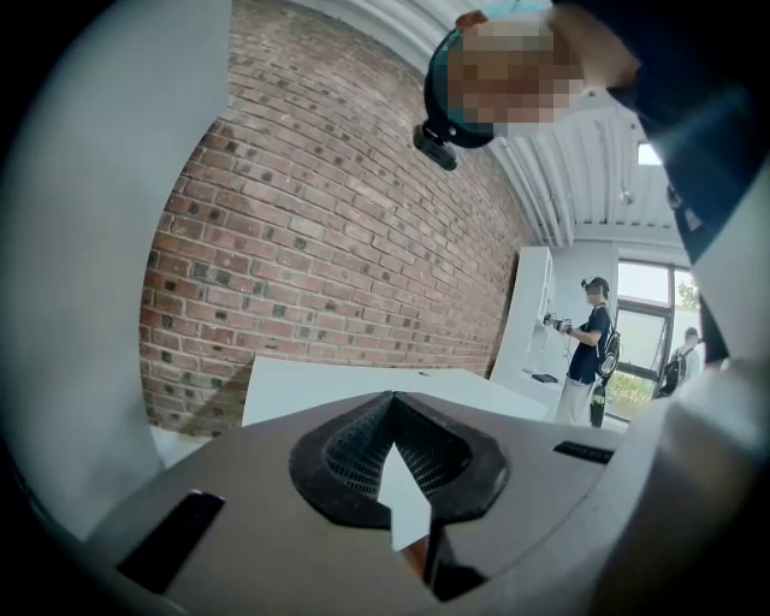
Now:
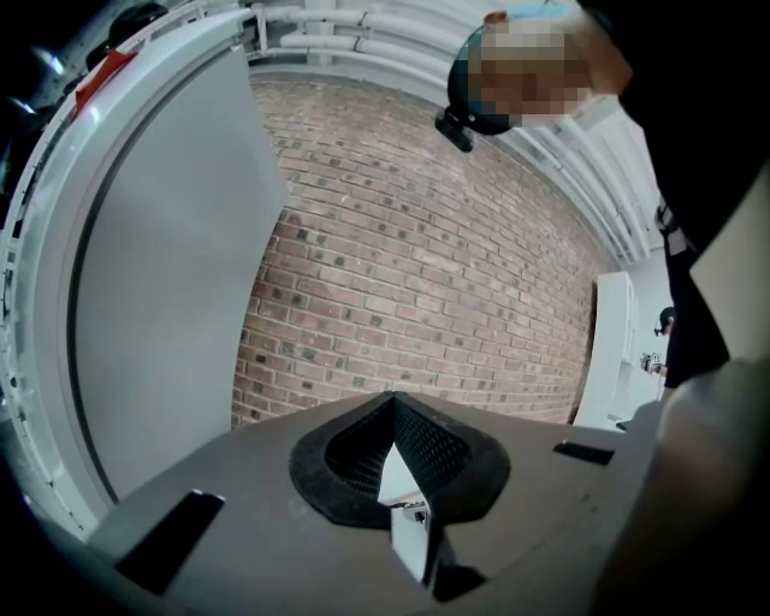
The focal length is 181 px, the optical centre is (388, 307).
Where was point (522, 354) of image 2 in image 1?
[446, 299]
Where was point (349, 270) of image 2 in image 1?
[276, 187]
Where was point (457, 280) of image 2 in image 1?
[389, 217]
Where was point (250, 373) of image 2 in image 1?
[159, 304]
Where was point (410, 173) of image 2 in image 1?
[358, 108]
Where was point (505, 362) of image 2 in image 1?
[430, 304]
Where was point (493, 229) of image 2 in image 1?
[430, 178]
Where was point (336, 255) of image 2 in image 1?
[264, 170]
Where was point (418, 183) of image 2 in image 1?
[363, 118]
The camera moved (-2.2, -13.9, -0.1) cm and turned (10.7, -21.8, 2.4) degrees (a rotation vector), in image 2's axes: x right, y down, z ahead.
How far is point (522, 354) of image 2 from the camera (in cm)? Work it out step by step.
Same point in image 1: (446, 299)
Lens distortion: too large to triangulate
Depth ≈ 80.3 cm
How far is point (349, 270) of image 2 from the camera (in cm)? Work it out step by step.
Same point in image 1: (276, 187)
Lens distortion: too large to triangulate
Depth ≈ 63.1 cm
